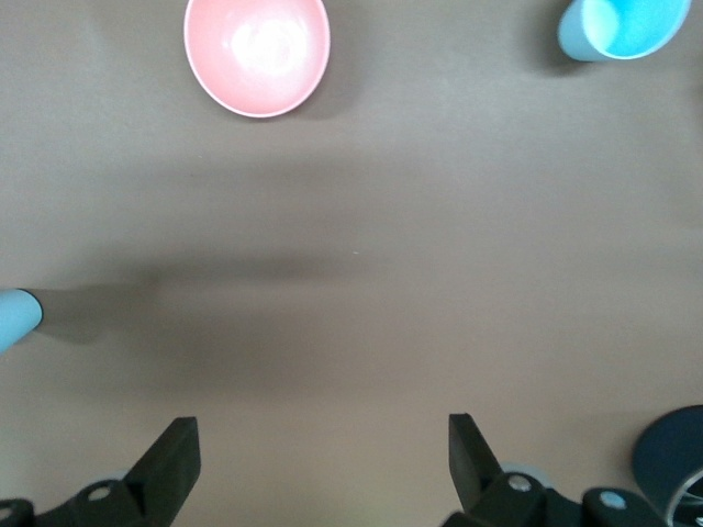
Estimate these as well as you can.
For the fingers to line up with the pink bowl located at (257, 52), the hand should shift 8.4 centimetres to the left.
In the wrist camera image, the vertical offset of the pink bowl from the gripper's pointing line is 24.3 centimetres up.
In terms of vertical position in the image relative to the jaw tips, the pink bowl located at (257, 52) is further up.
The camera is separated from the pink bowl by 42.6 centimetres.
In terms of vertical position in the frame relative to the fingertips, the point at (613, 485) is further down.
